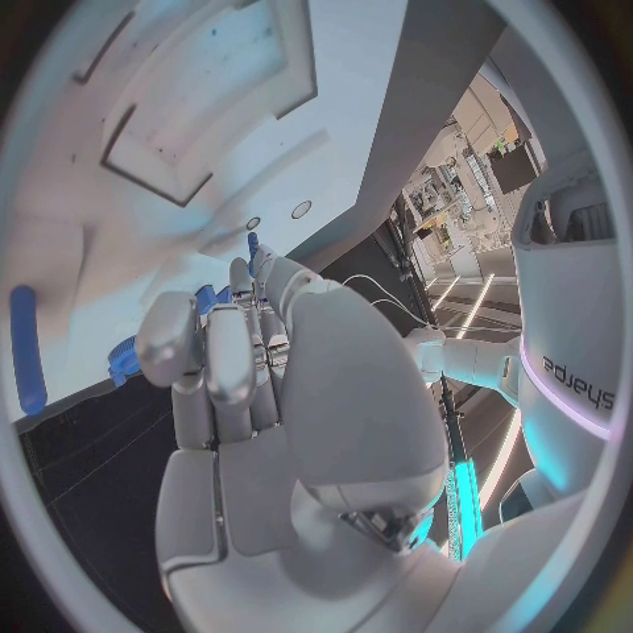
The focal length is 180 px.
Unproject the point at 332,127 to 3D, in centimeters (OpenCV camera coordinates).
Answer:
(1.5, -9.8, 9.0)

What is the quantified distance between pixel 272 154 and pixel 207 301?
12.6 centimetres

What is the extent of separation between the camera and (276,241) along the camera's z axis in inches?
7.61

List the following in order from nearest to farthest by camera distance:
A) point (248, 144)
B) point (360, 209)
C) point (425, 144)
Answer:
point (248, 144) → point (425, 144) → point (360, 209)

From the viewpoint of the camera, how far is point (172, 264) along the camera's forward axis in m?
0.10

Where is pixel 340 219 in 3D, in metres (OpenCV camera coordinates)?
(0.050, -0.127, 0.273)

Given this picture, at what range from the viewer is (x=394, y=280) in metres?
0.65

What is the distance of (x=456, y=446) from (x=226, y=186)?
83.7cm

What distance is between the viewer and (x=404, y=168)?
0.22m

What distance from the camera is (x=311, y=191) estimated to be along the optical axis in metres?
0.15

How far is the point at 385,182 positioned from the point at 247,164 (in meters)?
0.24

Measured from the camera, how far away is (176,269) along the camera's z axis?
112mm

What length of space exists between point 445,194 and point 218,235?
364.0 cm

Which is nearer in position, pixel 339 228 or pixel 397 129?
pixel 397 129

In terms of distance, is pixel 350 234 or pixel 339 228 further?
pixel 350 234

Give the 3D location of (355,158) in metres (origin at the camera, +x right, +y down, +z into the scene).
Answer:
(0.042, -0.117, 0.138)

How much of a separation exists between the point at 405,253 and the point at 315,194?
1.986ft

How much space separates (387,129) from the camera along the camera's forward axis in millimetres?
118

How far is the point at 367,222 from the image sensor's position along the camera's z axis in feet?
1.32

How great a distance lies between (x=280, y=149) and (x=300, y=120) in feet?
0.06

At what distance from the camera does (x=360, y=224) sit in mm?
386

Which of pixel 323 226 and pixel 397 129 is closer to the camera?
pixel 397 129

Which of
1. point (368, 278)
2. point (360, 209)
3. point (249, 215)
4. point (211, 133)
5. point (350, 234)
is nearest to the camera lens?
point (211, 133)
